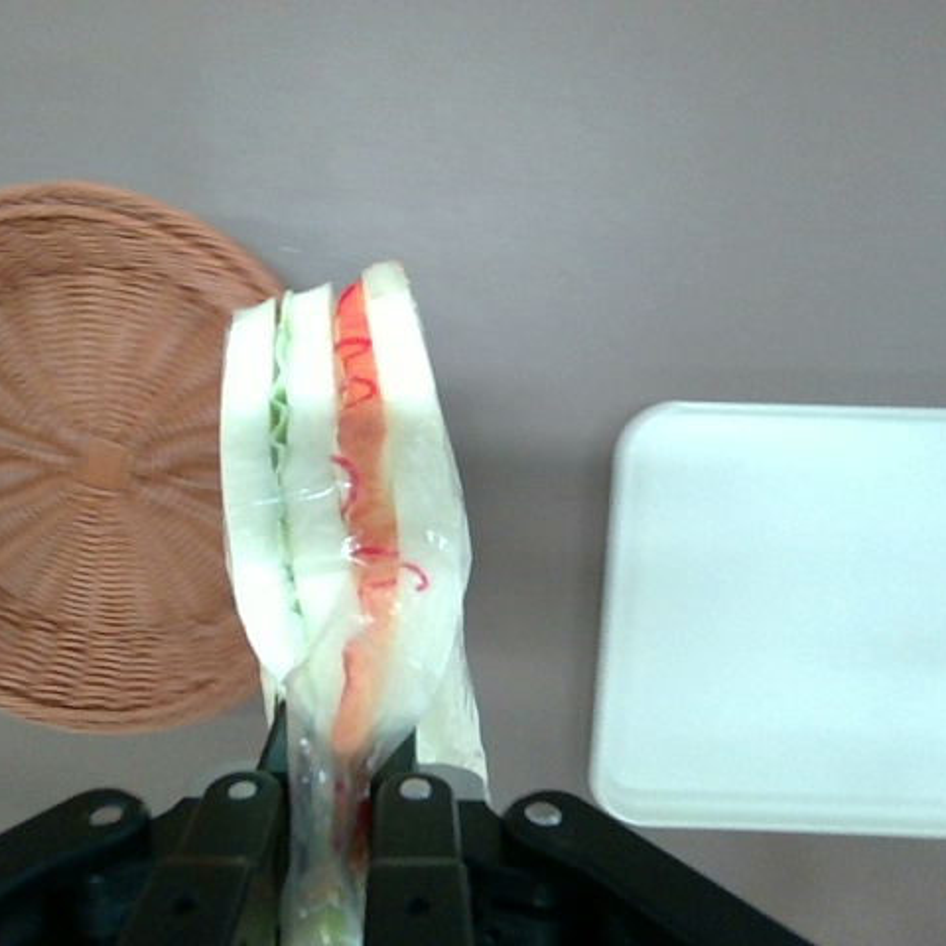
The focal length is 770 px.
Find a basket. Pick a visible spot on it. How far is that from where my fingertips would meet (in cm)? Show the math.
Where the fingertips would meet: pixel (352, 728), depth: about 16.3 cm
Basket: pixel (16, 393), depth: about 43.3 cm
Forward = object depth - fingertip depth = 43.3 - 16.3 = 27.0 cm
Right of the fingertips: about -21.1 cm
Down from the fingertips: about -10.4 cm
Total distance = sqrt(forward^2 + right^2 + down^2) = sqrt(27.0^2 + (-21.1)^2 + (-10.4)^2) = 35.8 cm
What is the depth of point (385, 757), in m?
0.130
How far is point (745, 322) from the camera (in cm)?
42.4
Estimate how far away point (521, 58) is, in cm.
40.0
